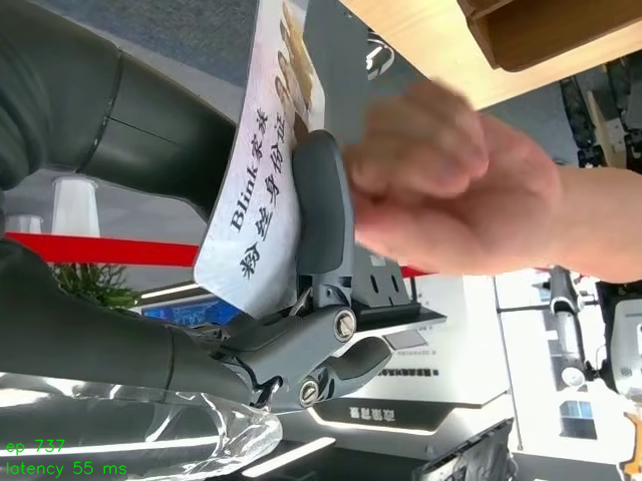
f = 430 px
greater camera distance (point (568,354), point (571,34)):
point (568,354)
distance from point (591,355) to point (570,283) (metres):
0.3
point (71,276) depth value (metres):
2.0
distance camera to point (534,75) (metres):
0.5
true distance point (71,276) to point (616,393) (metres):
2.3
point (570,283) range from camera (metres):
1.8
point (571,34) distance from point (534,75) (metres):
0.4
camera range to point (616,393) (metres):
1.6
